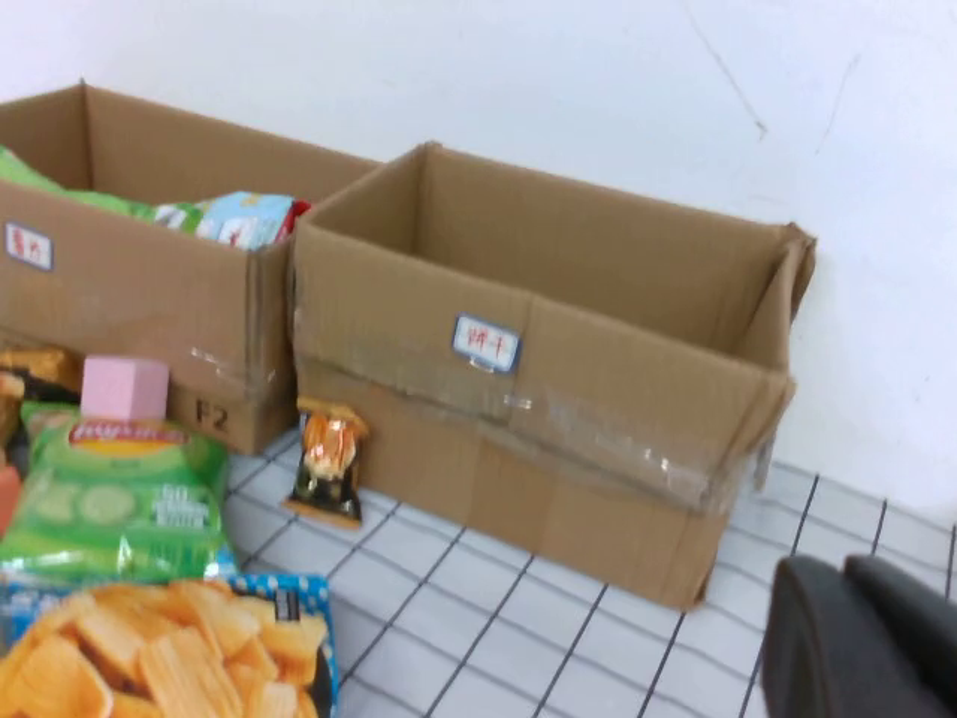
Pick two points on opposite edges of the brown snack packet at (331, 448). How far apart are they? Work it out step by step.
Actual size ≈ 7.3 cm
Edge pixels: (322, 519), (337, 406)
Size in the image = sqrt((337 - 322)^2 + (519 - 406)^2) = 114 px
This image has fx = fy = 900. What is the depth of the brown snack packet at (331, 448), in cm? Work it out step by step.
Distance = focal length * actual size / size in the image = 900 * 7.3 / 114 = 57.6 cm
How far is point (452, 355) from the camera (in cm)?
50.8
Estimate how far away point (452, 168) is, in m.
0.646
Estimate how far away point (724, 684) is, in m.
0.516
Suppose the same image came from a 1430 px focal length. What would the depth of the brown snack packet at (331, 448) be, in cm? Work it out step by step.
Distance = focal length * actual size / size in the image = 1430 * 7.3 / 114 = 91.6 cm
